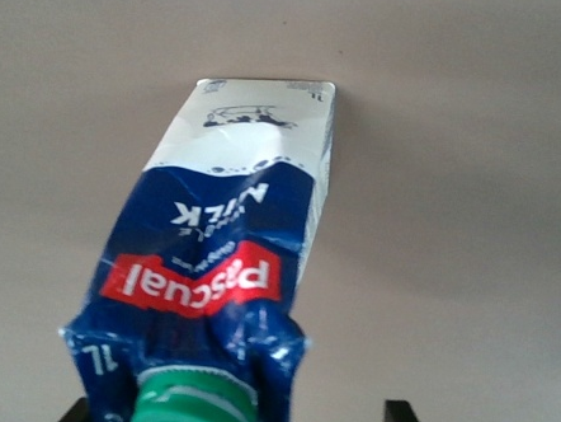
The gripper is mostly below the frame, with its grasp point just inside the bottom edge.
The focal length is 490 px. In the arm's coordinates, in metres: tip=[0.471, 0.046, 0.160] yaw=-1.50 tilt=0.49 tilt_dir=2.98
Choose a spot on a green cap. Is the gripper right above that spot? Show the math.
Green cap: at (193, 416)
Spot straight below the gripper: (250, 413)
Offset right in the picture ~ -0.006 m
Offset up in the picture ~ 0.044 m
Picture right, in the arm's axes = (cos(yaw), sin(yaw)) = (cos(-1.50), sin(-1.50)) = (0.071, -0.997)
Picture up, in the arm's axes = (-sin(yaw), cos(yaw)) = (0.997, 0.071)
Move = offset right * picture right + offset up * picture up = -0.006 * (0.071, -0.997) + 0.044 * (0.997, 0.071) = (0.043, 0.009) m
Goal = tip + move = (0.471, 0.046) + (0.043, 0.009) = (0.514, 0.055) m
Distance to move = sqrt(0.043**2 + 0.009**2) = 0.044 m
Lined up (within 0.02 m)? 0.044 >= 0.02, so no
